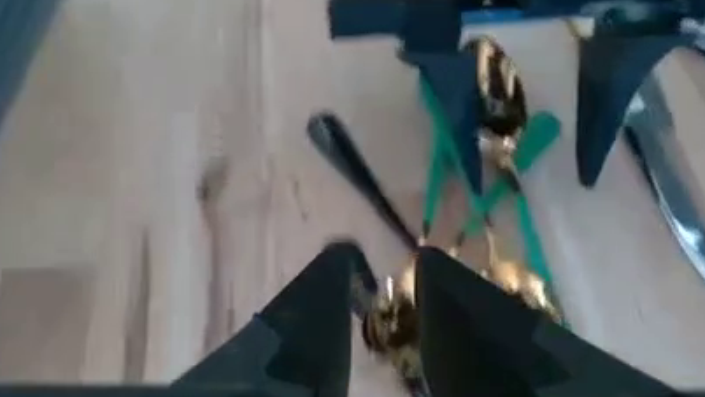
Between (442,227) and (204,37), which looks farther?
(204,37)

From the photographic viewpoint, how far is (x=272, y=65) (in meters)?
0.325

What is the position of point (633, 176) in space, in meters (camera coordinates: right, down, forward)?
(0.144, -0.012, 0.296)

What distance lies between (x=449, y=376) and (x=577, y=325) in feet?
0.632

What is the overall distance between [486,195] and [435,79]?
0.068 meters

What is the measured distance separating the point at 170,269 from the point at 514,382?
22.2 centimetres

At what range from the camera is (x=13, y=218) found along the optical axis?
270 millimetres

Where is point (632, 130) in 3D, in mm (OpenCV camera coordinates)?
(150, -37, 310)

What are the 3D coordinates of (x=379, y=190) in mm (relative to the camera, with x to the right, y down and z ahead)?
(13, -4, 285)

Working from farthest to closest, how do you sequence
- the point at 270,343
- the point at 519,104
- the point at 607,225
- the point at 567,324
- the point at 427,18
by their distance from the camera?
the point at 519,104, the point at 607,225, the point at 567,324, the point at 427,18, the point at 270,343

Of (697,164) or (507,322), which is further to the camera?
(697,164)

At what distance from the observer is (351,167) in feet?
0.957

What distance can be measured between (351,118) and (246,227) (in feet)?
0.276

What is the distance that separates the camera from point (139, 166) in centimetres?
28.8

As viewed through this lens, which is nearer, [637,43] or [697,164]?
[637,43]

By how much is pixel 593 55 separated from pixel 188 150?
20.2cm

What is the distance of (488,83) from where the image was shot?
307 mm

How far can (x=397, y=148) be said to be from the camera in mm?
300

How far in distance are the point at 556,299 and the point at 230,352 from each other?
0.735 feet

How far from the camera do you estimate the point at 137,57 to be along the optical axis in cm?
32.5

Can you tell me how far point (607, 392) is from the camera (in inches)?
2.31

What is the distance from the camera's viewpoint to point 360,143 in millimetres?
301

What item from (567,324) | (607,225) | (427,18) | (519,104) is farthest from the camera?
(519,104)
